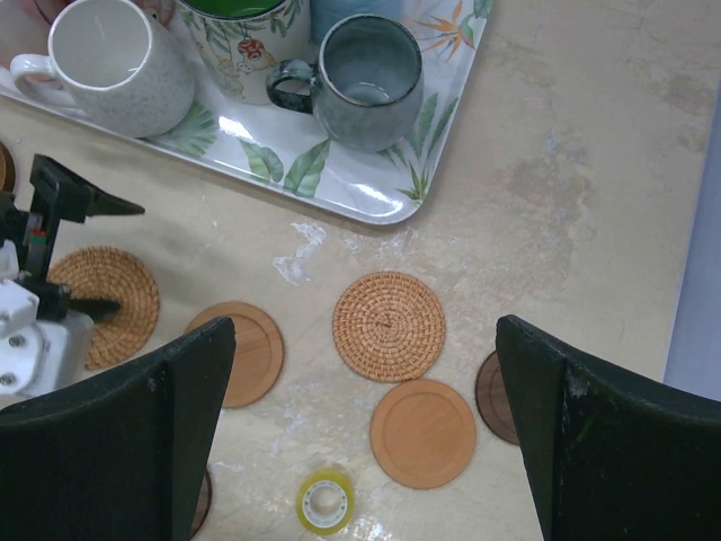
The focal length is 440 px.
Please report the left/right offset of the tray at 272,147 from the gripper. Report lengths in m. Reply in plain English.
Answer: I need to move sideways to line up with the tray at 272,147, and the move is 0.088 meters left.
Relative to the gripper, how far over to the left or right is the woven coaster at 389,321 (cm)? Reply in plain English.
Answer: Compared with the fingertips, the woven coaster at 389,321 sits off to the side by 2.0 centimeters right.
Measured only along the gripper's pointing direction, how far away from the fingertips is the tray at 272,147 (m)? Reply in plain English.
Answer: Looking down the gripper's axis, the fingertips are behind the tray at 272,147 by 0.272 meters.
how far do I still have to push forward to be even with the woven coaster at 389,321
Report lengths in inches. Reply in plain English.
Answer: In the gripper's forward direction, the gap from the tips to the woven coaster at 389,321 measures 5.3 inches.
